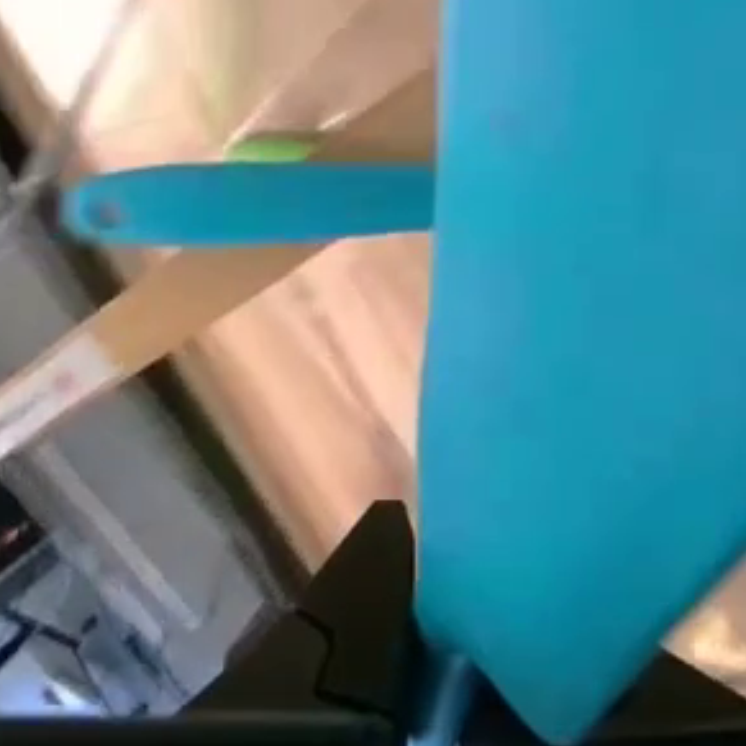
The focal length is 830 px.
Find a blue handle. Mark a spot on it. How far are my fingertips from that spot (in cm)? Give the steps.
Where the fingertips would meet: at (428, 561), depth: about 11.0 cm
Blue handle: at (183, 203), depth: about 19.0 cm
Forward = object depth - fingertip depth = 19.0 - 11.0 = 8.0 cm
Right of the fingertips: about -4.9 cm
Down from the fingertips: about -6.8 cm
Straight-line distance = sqrt(forward^2 + right^2 + down^2) = sqrt(8.0^2 + (-4.9)^2 + (-6.8)^2) = 11.6 cm
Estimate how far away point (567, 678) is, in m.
0.065
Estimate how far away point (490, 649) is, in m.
0.068
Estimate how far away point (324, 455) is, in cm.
34.2
